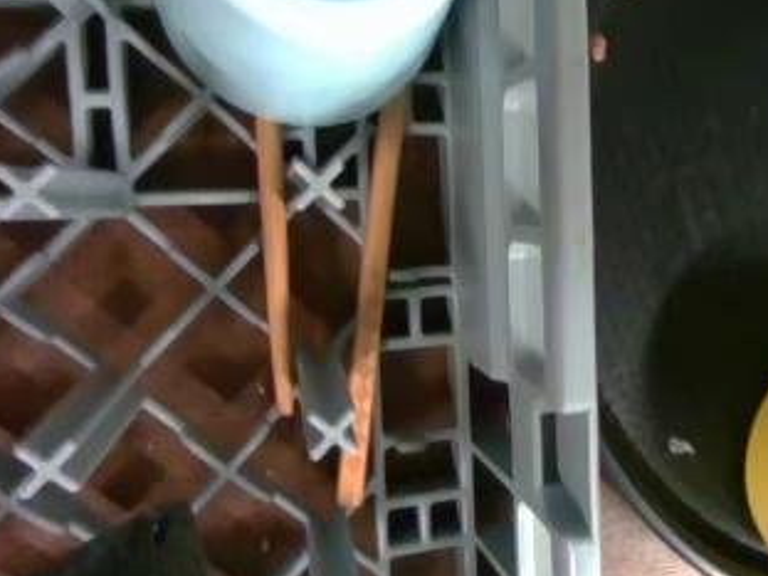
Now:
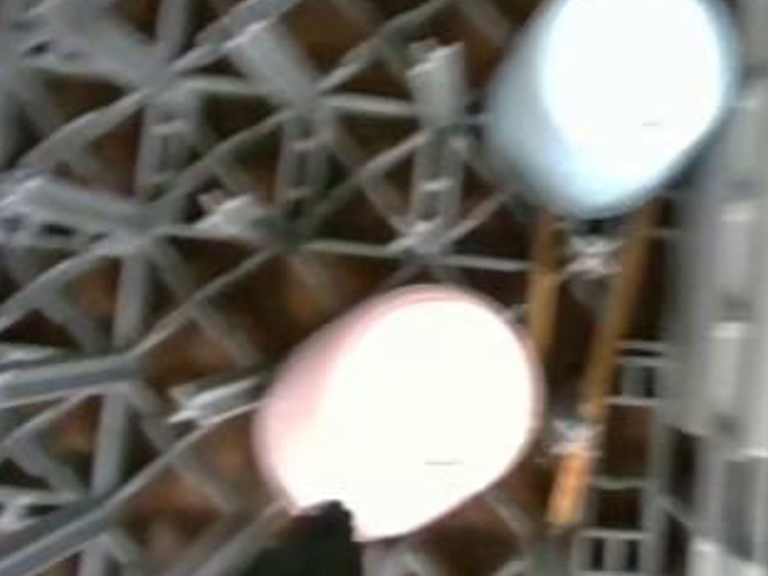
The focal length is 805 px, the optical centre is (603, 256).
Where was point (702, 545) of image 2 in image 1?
[524, 512]
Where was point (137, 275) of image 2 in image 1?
out of view
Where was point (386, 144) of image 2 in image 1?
[10, 46]
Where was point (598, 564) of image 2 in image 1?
[412, 535]
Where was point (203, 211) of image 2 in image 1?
out of view
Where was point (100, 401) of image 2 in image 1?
out of view
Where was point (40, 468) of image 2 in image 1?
out of view
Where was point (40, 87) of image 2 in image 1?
out of view
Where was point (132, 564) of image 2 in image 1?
out of view
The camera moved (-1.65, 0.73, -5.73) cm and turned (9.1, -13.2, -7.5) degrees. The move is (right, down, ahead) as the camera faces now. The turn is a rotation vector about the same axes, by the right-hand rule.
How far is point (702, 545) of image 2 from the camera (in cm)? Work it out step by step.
In image 1: (524, 512)
Lens distortion: small
Corrected for the turn = (524, 512) rotated by (-9.1, 13.2, 7.5) degrees = (667, 660)
Parallax in y = 660 − 545 = 115 px
Pixels from centre = 660 − 256 = 404 px
Depth = (focal length × move down − pixels from centre × move ahead) ÷ parallax = (805 × 0.73 − 404 × (-5.73)) ÷ 115 = (587.65 − (-2314.92)) ÷ 115 = 2902.57 ÷ 115 = 25.2 cm
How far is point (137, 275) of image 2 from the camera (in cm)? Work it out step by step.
In image 1: out of view, so can't triangulate
Depth by eye ≈ 29.0 cm
